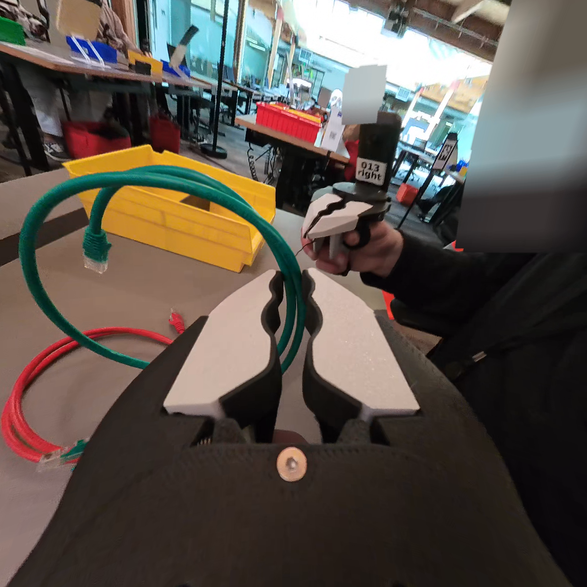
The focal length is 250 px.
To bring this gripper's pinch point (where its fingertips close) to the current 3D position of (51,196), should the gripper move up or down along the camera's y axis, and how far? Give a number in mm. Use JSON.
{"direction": "up", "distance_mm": 32}

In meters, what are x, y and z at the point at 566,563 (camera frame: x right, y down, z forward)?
(0.218, 0.216, 0.197)

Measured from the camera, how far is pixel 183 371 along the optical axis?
7.2 cm

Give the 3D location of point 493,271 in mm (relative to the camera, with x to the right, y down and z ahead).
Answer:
(302, -33, 371)

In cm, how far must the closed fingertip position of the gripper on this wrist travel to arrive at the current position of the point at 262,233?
3.3

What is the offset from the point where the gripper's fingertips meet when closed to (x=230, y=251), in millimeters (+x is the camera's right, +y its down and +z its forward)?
(-105, -59, 268)

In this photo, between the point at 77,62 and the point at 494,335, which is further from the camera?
the point at 77,62

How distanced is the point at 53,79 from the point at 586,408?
2.737 metres

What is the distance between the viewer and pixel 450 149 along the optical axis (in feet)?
8.483

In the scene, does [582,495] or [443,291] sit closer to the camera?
[582,495]

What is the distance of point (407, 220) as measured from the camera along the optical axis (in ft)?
12.512

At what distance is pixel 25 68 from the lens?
1.533 metres

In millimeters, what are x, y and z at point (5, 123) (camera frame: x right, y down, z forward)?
(-2636, -1558, 2250)

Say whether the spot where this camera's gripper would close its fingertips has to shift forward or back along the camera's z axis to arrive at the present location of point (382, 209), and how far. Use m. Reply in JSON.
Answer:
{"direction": "forward", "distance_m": 0.140}

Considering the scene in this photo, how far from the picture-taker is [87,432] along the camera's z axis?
216 mm

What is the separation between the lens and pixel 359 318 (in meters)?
0.092

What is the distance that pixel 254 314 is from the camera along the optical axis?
0.309 ft

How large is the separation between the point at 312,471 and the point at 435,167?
11.005 feet

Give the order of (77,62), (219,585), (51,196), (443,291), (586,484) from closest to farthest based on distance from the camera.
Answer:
(219,585)
(51,196)
(586,484)
(443,291)
(77,62)

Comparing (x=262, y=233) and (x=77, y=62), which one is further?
(x=77, y=62)

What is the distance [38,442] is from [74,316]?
15.6 cm

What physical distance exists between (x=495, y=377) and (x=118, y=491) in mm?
360

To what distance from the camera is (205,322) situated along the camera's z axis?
0.090 m

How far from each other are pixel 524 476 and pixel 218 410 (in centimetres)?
31.9

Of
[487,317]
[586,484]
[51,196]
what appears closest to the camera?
[51,196]

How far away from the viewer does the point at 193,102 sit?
3.643 metres

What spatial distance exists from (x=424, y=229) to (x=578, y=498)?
4.080 meters
